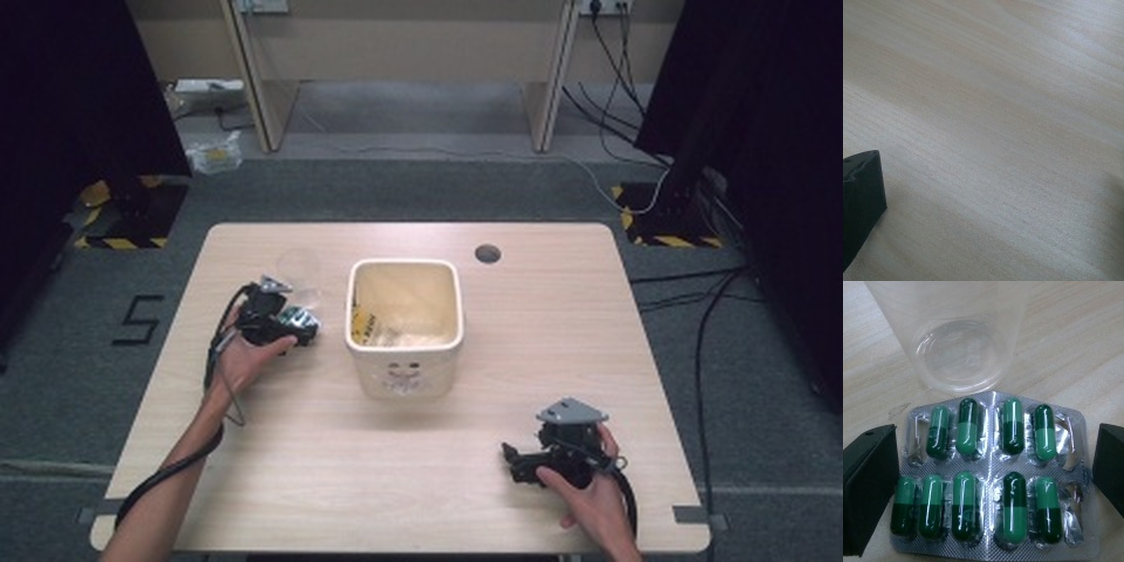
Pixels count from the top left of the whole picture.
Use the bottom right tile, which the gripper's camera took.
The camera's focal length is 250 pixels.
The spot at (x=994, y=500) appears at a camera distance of 9.0 cm.
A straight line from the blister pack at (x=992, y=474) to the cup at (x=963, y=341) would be 4.9 cm long.
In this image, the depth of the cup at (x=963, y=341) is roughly 8.4 cm.
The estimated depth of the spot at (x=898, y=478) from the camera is 8.7 cm.
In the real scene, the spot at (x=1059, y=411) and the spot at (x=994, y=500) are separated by 4.9 cm, point to point.
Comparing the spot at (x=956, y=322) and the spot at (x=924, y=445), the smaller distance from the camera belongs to the spot at (x=956, y=322).
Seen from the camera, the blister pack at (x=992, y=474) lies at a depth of 9.4 cm.
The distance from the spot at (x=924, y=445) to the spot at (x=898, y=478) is 1.9 cm.
